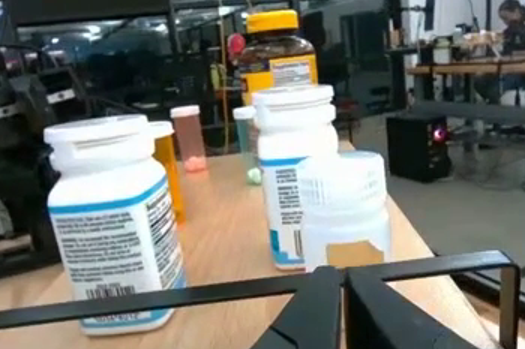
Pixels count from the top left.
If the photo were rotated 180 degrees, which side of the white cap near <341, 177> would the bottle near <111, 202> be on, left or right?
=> right
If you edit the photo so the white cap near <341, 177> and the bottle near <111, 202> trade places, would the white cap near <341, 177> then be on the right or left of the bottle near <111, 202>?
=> left
